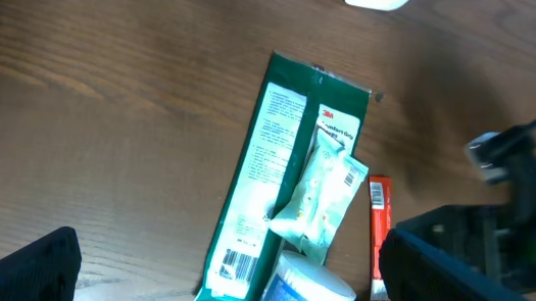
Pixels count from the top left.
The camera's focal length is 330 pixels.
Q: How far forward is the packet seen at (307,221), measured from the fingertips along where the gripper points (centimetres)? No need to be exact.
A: approximately 20 centimetres
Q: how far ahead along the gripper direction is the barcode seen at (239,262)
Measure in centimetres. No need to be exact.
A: approximately 19 centimetres
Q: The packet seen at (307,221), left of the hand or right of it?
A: right
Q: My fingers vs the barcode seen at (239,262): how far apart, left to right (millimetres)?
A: right 14 millimetres
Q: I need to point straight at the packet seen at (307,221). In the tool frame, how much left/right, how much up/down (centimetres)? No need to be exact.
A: right 9 centimetres; down 17 centimetres
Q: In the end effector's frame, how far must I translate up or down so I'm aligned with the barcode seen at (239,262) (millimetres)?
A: down 216 millimetres
